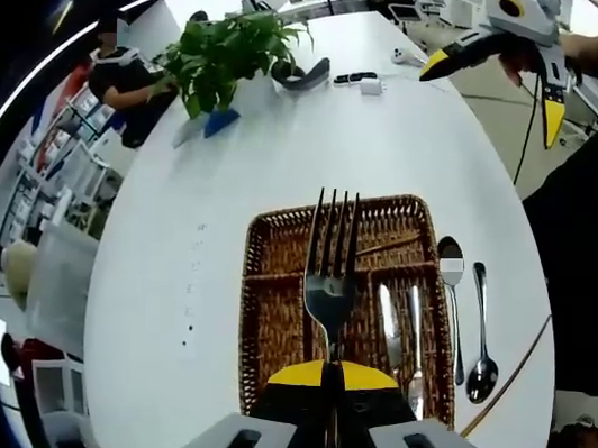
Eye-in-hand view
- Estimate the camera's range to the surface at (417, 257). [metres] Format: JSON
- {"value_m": 0.289}
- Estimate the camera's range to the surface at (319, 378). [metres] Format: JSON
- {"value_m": 0.082}
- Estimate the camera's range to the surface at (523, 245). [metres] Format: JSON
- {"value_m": 0.240}
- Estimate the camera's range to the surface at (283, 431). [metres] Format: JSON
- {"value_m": 0.049}
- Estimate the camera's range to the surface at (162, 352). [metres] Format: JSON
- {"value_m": 0.353}
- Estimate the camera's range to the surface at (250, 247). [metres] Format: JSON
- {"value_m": 0.340}
